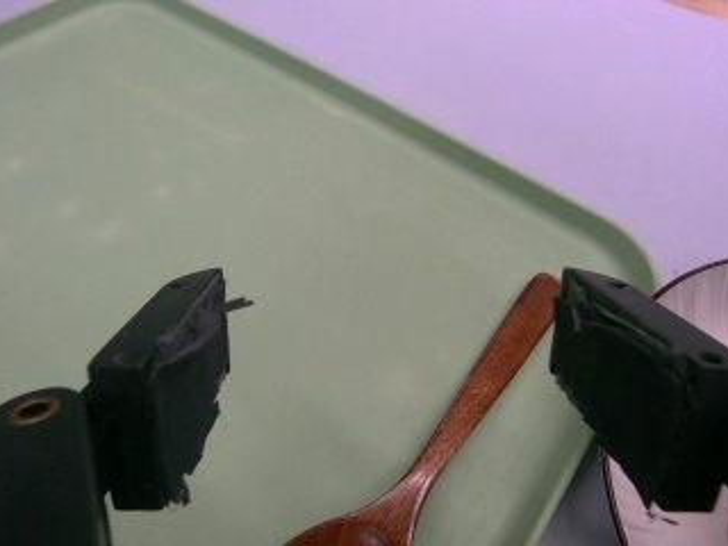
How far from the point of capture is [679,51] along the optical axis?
315mm

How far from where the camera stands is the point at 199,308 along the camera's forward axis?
84 millimetres

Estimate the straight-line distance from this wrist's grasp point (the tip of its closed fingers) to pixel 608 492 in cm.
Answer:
8.4

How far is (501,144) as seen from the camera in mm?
260

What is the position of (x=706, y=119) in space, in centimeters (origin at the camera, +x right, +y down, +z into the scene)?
(18.9, -8.5, 27.7)

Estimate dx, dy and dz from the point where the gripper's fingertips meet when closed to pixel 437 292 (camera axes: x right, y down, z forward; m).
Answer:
(0.025, -0.001, 0.090)

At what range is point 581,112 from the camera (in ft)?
0.91

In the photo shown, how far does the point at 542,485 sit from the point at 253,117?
216mm

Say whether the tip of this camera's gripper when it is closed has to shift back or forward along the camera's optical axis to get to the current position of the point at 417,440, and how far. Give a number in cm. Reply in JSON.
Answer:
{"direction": "forward", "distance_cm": 5.6}

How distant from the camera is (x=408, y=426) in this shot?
17.1 cm

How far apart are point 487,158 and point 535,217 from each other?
0.04 metres

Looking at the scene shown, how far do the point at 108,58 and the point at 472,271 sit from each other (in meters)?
0.25

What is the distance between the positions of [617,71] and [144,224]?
28.2 cm

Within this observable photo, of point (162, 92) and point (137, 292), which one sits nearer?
point (137, 292)

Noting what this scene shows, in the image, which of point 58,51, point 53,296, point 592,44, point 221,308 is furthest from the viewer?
point 592,44

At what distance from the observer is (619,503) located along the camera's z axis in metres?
0.14

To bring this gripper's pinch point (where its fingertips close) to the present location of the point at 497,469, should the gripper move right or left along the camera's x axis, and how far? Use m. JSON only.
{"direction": "right", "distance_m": 0.039}

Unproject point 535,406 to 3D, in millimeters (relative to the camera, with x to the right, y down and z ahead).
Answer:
(61, 47, 177)

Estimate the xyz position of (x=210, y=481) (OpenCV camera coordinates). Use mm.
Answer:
(-50, 68, 158)

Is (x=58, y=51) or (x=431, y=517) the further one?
(x=58, y=51)

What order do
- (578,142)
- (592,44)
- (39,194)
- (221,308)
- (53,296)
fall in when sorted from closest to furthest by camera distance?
1. (221,308)
2. (53,296)
3. (39,194)
4. (578,142)
5. (592,44)

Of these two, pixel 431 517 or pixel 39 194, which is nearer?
pixel 431 517

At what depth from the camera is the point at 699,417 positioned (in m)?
0.07

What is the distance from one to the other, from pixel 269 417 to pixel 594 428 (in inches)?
4.42

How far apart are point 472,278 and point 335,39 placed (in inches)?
7.62

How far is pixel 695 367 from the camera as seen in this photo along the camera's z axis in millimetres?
70

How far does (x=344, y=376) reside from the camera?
0.594 feet
